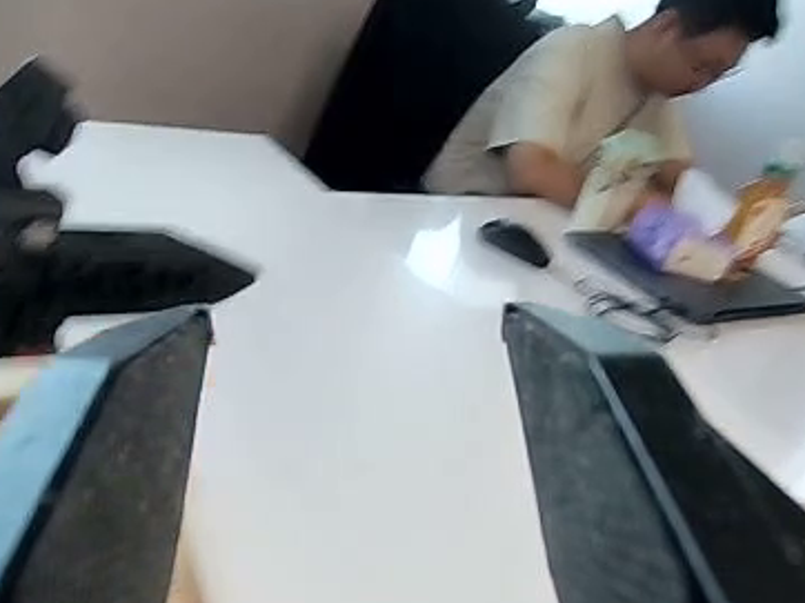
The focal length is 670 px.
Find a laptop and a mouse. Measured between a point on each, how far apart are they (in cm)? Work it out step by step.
Laptop: pixel (672, 299), depth ~ 78.2 cm
Mouse: pixel (505, 234), depth ~ 80.6 cm
Gap in the image plane ~ 20.4 cm
Depth gap = 80.6 - 78.2 = 2.4 cm
Distance = sqrt(gap in the image plane**2 + depth gap**2) = sqrt(20.4**2 + 2.4**2) = 20.5 cm
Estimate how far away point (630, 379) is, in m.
0.072
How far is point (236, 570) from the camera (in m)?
0.347
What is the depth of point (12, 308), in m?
0.242
